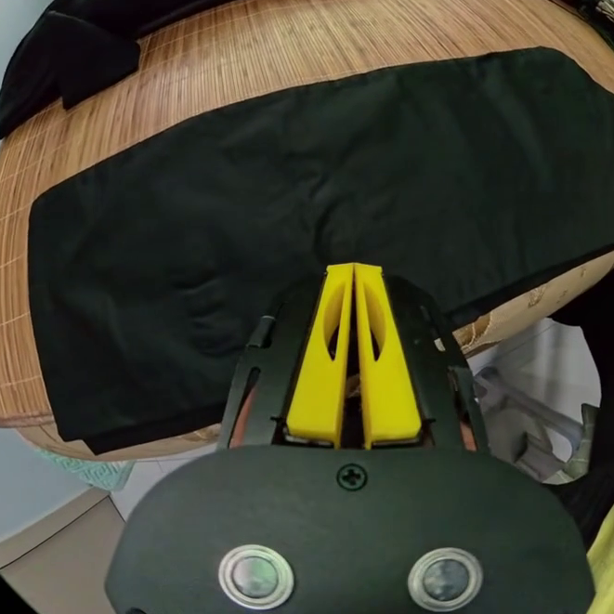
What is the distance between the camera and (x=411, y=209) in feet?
0.55

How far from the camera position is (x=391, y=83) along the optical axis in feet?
0.59

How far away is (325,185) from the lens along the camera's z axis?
176mm

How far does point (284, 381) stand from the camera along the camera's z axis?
0.249ft

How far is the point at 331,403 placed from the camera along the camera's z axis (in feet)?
0.23

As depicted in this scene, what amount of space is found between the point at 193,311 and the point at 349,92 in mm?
224

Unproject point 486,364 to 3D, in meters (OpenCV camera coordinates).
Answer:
(0.518, 0.187, 0.653)

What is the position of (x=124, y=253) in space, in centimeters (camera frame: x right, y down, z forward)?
(-15.0, -3.8, 18.4)

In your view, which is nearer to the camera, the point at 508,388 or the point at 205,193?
the point at 205,193

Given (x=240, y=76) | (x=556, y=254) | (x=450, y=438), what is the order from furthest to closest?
(x=240, y=76) > (x=556, y=254) > (x=450, y=438)

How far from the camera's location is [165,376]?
0.574 ft

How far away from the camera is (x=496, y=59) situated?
169 mm

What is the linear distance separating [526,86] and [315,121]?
26.3 centimetres

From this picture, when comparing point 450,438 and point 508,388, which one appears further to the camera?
point 508,388

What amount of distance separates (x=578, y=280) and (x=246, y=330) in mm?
315

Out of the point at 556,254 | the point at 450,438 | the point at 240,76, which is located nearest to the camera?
the point at 450,438

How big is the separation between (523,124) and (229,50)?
1.084ft

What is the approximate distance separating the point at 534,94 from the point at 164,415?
1.583 feet

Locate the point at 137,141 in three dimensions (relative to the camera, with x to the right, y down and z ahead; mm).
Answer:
(-175, -151, 197)

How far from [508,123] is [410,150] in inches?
4.84

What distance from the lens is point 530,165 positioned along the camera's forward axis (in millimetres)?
157

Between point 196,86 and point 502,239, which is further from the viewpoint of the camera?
point 196,86

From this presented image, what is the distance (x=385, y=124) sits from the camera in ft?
0.57
